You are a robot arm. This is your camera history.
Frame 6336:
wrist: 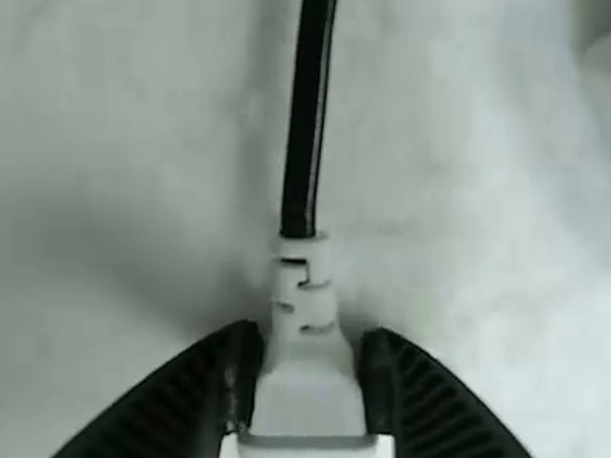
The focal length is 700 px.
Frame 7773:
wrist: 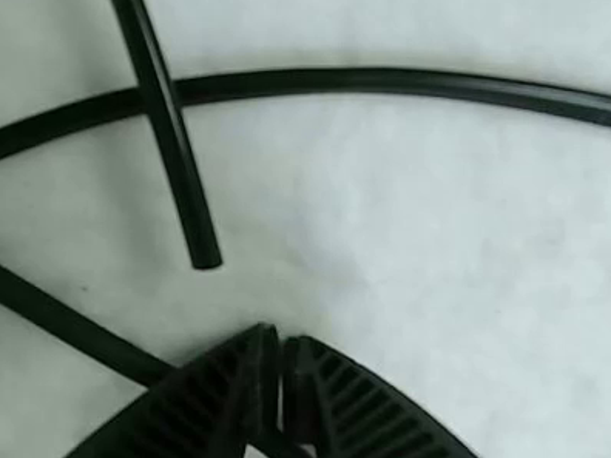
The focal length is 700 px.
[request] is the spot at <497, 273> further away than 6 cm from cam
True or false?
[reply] true
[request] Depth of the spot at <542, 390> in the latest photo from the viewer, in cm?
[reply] 12.5 cm
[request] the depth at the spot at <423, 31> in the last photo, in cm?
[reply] 10.7 cm
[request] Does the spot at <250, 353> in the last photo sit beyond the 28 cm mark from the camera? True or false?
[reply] false
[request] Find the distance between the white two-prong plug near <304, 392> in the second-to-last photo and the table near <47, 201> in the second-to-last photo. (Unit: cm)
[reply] 5.5 cm
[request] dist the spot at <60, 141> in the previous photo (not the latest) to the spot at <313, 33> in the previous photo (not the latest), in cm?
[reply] 4.5 cm
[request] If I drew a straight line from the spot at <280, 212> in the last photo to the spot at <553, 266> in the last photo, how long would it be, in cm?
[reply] 4.7 cm
